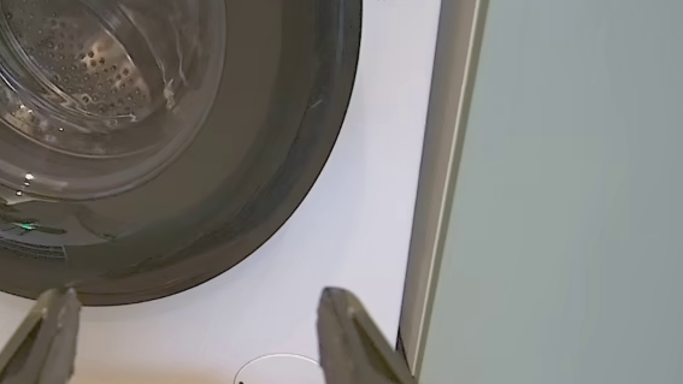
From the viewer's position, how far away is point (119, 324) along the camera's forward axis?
0.576 meters

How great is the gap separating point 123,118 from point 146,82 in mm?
40

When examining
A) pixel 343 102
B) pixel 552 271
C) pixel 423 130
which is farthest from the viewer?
pixel 552 271

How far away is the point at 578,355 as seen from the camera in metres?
0.662

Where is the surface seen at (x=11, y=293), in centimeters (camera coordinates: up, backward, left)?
(-9.6, -50.7, 30.8)

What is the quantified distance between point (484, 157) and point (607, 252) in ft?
0.514

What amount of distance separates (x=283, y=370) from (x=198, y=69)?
0.331 metres

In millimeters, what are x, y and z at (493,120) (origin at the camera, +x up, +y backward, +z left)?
(57, -526, -118)

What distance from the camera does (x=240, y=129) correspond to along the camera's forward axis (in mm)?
467

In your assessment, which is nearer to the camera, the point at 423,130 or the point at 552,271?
the point at 423,130

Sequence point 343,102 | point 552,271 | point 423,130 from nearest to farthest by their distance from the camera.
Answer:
point 343,102
point 423,130
point 552,271

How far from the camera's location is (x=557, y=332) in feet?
2.117

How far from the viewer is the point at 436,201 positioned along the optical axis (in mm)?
556

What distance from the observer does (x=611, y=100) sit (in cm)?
53.1

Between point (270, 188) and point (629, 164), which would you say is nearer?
point (270, 188)

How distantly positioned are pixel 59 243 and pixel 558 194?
0.440m

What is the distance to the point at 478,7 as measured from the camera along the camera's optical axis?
0.482 m

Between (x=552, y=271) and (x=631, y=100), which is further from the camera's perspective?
(x=552, y=271)

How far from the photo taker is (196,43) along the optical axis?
45.7cm

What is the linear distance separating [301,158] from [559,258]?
0.904 ft

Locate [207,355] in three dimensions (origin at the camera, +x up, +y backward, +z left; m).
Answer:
(-0.172, -0.605, 0.138)

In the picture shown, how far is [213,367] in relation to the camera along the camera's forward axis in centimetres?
61.5

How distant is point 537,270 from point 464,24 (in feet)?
0.811
